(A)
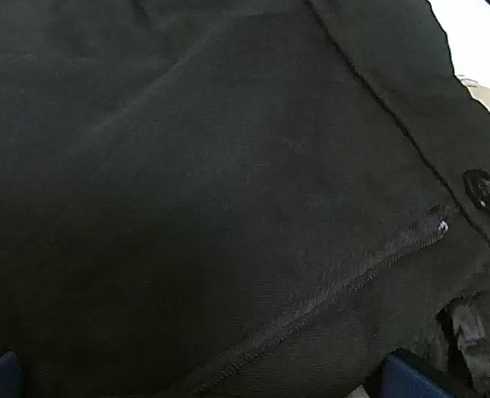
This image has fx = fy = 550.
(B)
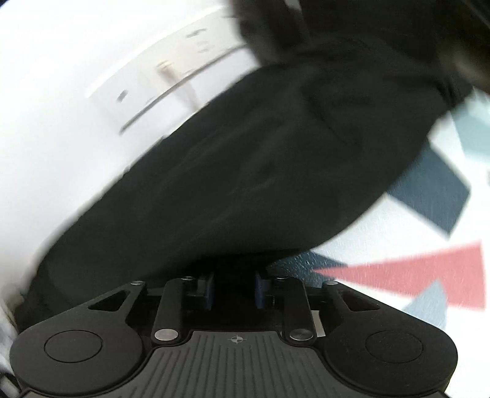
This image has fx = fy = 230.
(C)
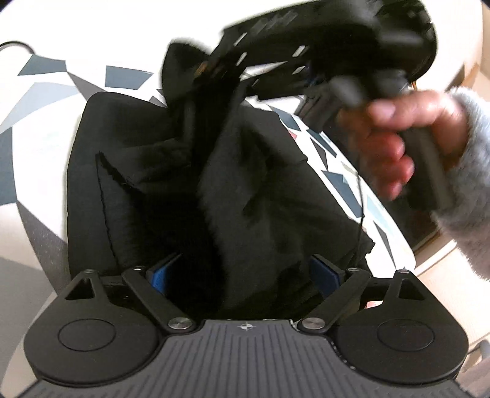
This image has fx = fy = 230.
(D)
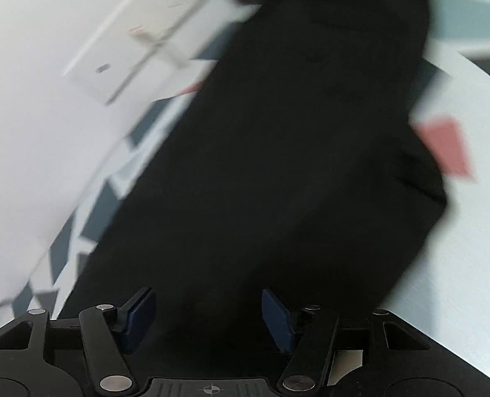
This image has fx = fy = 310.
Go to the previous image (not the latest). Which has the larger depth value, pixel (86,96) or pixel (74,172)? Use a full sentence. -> Ranking pixel (86,96) and pixel (74,172) by depth, the farther comes out as pixel (86,96).
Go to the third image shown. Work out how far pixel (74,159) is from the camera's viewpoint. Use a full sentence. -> Looking through the camera, pixel (74,159) is about 7.2 inches away.
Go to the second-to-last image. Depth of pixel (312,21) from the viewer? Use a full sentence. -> As far as I can tell, pixel (312,21) is 3.6 inches from the camera.
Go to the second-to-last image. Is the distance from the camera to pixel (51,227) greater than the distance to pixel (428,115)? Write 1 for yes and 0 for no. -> 1
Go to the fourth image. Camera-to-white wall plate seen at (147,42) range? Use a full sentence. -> The camera's distance to the white wall plate seen at (147,42) comes out to 17.6 inches.
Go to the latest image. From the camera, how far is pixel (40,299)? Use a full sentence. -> Pixel (40,299) appears at a camera distance of 17.9 inches.
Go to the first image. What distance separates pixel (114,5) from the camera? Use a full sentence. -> From where the picture was taken, pixel (114,5) is about 8.9 inches away.
